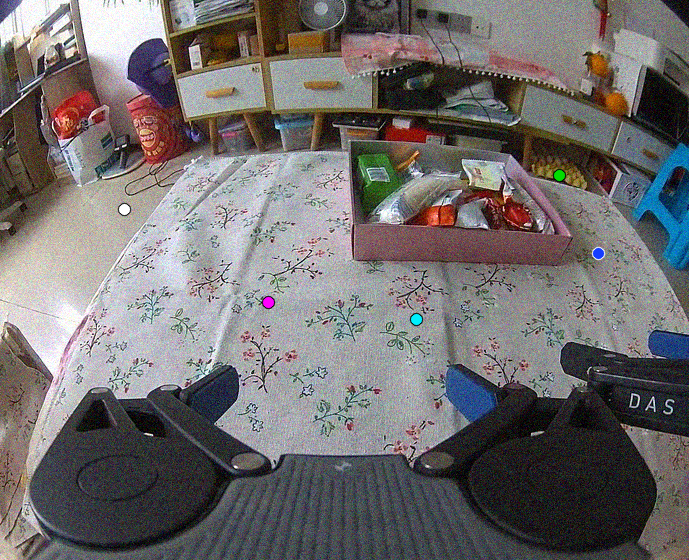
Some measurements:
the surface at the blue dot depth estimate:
33.1 centimeters
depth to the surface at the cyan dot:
27.0 centimeters
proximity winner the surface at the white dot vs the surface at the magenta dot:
the surface at the magenta dot
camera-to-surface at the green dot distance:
104.6 centimeters
